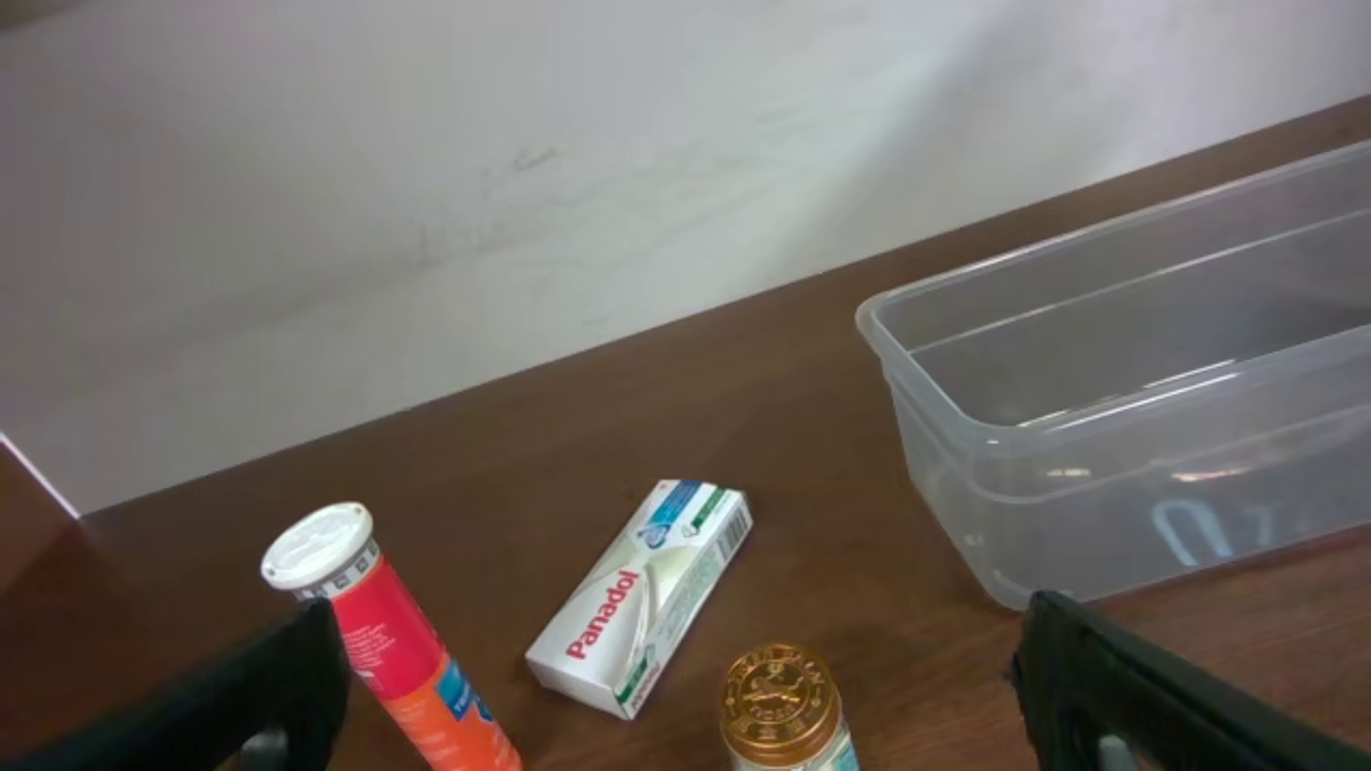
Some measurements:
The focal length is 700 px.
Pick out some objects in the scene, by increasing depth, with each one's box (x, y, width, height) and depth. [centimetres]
red tube with white cap: [261, 503, 260, 268], 19.5 cm
small bottle with gold cap: [720, 642, 139, 129], 21.0 cm
clear plastic bin: [857, 143, 514, 465], 22.1 cm
white Panadol box: [525, 480, 227, 240], 29.3 cm

